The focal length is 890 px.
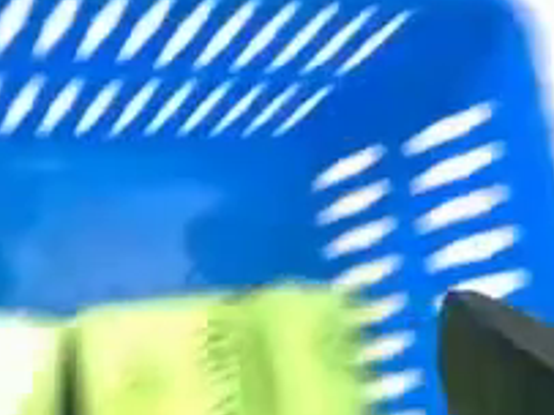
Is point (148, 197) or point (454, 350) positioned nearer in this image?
point (454, 350)

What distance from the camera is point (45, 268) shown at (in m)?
0.160

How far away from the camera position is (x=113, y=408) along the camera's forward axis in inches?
5.63

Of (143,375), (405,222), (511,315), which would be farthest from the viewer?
(405,222)

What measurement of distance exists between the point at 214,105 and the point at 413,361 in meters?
0.058

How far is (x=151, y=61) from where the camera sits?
0.147 metres

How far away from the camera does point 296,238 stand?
0.614 ft

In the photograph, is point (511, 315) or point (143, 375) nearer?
point (511, 315)

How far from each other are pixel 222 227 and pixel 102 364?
45 millimetres

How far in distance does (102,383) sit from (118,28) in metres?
0.057

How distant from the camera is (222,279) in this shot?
0.581 feet

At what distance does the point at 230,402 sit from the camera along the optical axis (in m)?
0.153

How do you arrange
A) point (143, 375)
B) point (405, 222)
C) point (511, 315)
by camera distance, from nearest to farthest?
point (511, 315)
point (143, 375)
point (405, 222)

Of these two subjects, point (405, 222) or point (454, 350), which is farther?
point (405, 222)

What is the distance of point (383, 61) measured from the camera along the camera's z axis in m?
0.160

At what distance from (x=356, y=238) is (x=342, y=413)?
0.039 m

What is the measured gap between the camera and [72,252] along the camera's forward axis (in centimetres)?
16.3

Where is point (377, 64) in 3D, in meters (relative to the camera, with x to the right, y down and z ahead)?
(0.017, -0.025, 0.161)

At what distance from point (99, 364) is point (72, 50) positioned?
52mm

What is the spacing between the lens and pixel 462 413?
10.5cm

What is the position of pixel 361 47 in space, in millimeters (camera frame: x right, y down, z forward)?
(14, -27, 155)

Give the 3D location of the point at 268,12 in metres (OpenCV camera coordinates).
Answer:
(-0.002, -0.031, 0.140)

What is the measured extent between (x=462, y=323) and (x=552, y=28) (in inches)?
6.14
